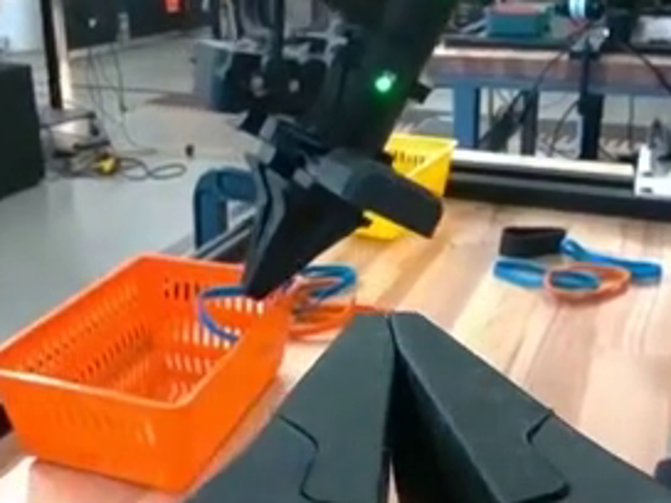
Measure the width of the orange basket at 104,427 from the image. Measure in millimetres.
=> roughly 154 millimetres
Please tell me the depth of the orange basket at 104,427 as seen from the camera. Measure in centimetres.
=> 36.0 centimetres, roughly.
